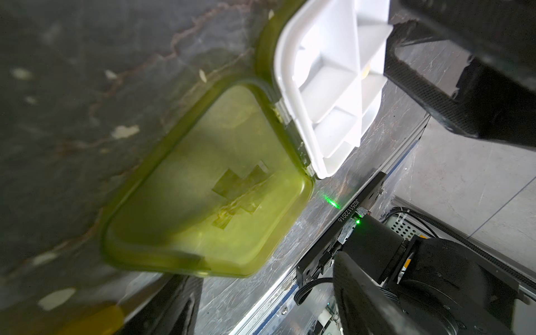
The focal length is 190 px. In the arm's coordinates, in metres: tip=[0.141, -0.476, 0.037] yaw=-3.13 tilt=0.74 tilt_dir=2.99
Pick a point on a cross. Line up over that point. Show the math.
Cross: pixel (236, 197)
Spot straight below the gripper: (240, 235)
Error right in the picture: about -0.001 m
Error up in the picture: about 0.029 m
Picture right, in the arm's axes = (cos(yaw), sin(yaw)) = (cos(-3.13), sin(-3.13)) = (-1.000, -0.012)
Picture up, in the arm's axes = (-sin(yaw), cos(yaw)) = (0.012, -1.000)
Move = error right * picture right + error up * picture up = -0.001 * (-1.000, -0.012) + 0.029 * (0.012, -1.000) = (0.001, -0.029) m
Goal = tip + move = (0.141, -0.476) + (0.001, -0.029) = (0.142, -0.505) m
Distance to move = sqrt(0.001^2 + (-0.029)^2) = 0.029 m
Lined up already (within 0.02 m)? 0.029 >= 0.02, so no
